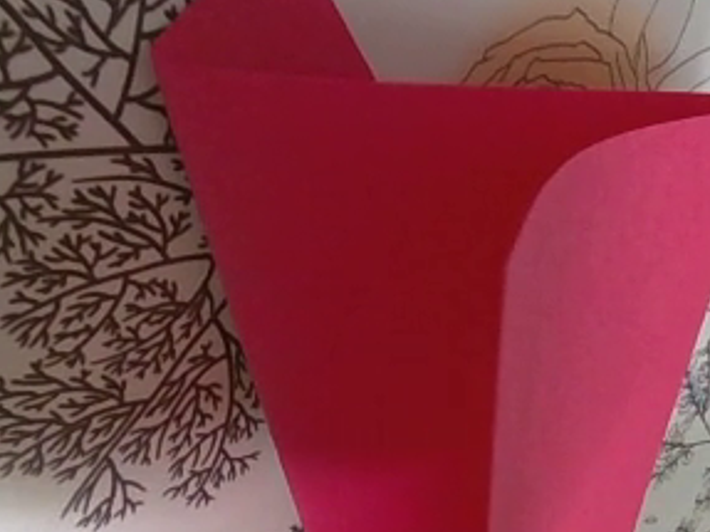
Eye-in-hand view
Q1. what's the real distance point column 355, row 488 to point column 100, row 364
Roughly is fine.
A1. Around 3 centimeters

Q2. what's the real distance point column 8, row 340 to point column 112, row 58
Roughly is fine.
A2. Around 3 centimeters

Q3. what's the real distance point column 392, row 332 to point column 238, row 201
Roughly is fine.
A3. Around 2 centimeters

